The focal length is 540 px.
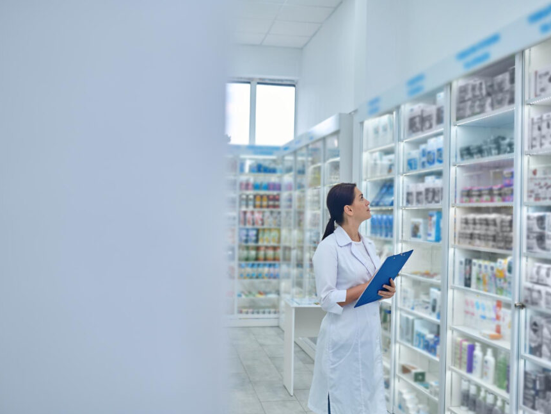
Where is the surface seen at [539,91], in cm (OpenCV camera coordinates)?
(148, -64, 298)

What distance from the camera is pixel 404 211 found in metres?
4.79

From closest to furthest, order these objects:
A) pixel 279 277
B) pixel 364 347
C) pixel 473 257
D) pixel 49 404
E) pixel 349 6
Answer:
1. pixel 49 404
2. pixel 364 347
3. pixel 473 257
4. pixel 349 6
5. pixel 279 277

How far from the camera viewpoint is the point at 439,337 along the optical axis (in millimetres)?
4138

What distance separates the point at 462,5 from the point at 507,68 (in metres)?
1.47

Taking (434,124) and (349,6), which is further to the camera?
(349,6)

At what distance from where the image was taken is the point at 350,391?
8.83ft

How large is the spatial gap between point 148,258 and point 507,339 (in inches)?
129

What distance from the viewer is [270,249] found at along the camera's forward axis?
9747 mm

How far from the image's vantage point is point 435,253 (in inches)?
171

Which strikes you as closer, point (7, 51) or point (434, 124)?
point (7, 51)

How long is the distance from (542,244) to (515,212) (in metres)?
0.24

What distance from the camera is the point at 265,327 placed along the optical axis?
9.30 meters

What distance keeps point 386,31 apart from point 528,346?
12.5 ft

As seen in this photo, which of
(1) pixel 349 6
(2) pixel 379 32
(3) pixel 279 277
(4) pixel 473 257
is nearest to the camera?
(4) pixel 473 257

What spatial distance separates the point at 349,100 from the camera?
23.2 ft

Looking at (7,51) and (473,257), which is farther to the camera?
(473,257)

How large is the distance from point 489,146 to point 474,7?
4.86 ft

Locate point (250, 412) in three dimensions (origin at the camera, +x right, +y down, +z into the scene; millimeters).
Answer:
(-224, 1845, 4857)

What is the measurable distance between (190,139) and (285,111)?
985 cm

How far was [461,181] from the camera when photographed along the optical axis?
12.7ft

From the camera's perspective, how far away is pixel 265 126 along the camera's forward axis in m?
10.4

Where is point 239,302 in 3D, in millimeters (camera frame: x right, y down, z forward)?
(-641, 1713, 9674)
